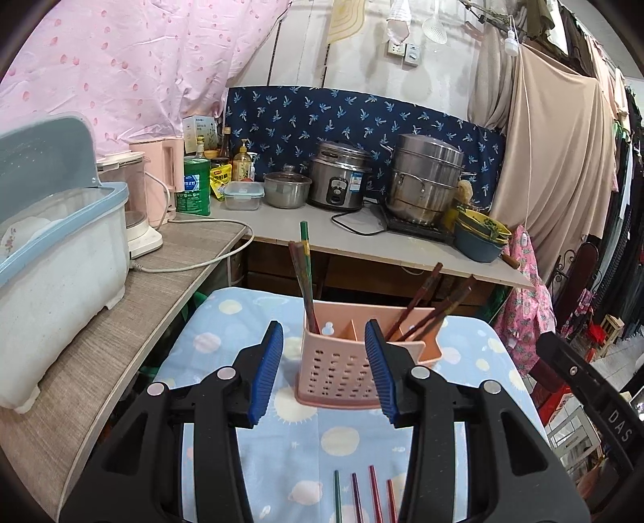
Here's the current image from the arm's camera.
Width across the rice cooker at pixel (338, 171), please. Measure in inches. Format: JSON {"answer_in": 9.2}
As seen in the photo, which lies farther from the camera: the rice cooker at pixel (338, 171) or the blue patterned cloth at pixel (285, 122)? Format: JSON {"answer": "blue patterned cloth"}
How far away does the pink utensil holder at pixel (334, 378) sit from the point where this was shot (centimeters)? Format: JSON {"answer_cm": 27.9}
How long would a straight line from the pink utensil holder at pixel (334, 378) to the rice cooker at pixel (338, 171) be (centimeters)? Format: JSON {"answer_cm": 76.9}
